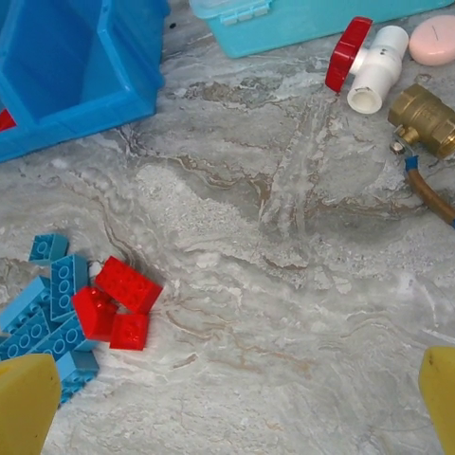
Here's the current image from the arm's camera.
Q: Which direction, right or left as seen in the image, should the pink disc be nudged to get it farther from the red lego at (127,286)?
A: Right
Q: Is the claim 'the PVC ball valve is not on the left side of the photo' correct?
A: Yes
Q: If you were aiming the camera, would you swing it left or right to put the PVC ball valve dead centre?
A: Right
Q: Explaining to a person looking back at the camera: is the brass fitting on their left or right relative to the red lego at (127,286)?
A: Left
